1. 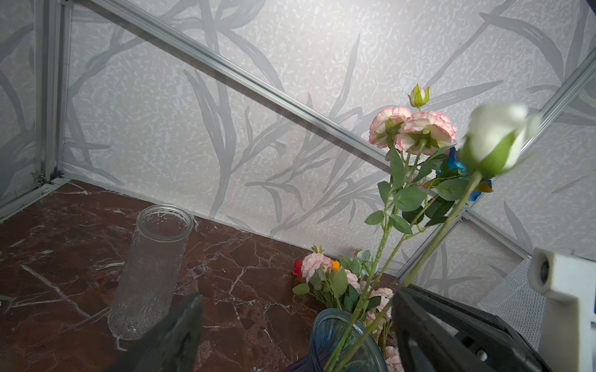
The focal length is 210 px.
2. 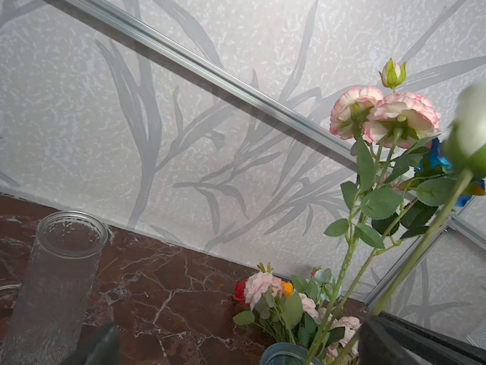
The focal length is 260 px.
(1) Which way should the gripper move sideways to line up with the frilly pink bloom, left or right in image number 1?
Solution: right
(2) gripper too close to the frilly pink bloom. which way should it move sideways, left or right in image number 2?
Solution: left
